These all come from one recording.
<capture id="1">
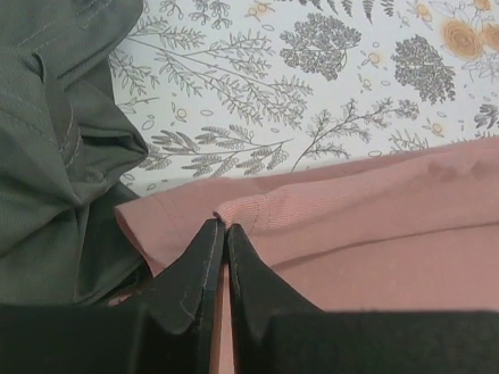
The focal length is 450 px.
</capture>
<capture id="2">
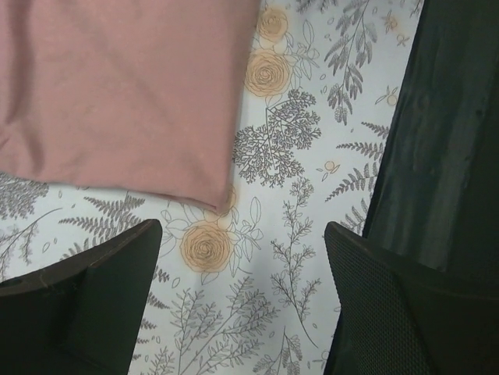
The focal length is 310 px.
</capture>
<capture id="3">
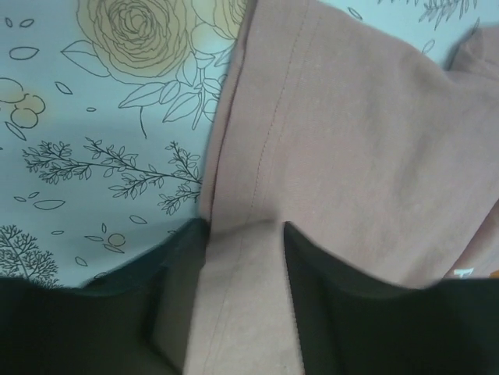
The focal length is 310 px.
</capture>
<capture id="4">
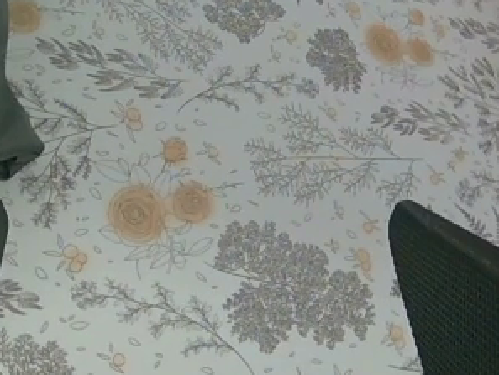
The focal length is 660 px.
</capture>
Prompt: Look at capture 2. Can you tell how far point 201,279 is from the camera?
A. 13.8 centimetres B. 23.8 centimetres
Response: B.

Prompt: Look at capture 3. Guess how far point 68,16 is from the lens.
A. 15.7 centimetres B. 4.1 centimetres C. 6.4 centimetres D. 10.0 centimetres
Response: D.

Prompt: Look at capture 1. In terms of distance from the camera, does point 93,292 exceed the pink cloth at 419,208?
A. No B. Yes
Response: A.

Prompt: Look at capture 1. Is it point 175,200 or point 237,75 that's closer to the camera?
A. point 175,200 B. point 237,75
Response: A.

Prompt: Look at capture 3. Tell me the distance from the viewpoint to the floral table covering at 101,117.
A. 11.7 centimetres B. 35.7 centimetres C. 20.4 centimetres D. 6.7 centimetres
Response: A.

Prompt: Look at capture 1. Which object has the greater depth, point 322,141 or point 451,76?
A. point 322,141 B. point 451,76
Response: B.

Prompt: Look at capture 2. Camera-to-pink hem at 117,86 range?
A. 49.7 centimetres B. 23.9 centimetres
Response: B.

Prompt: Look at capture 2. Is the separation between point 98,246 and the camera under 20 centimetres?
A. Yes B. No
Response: A.

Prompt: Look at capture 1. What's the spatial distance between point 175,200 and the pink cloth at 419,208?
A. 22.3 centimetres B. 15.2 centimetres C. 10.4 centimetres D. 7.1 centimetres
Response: B.

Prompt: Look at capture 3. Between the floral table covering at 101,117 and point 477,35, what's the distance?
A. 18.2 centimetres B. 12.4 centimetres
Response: A.

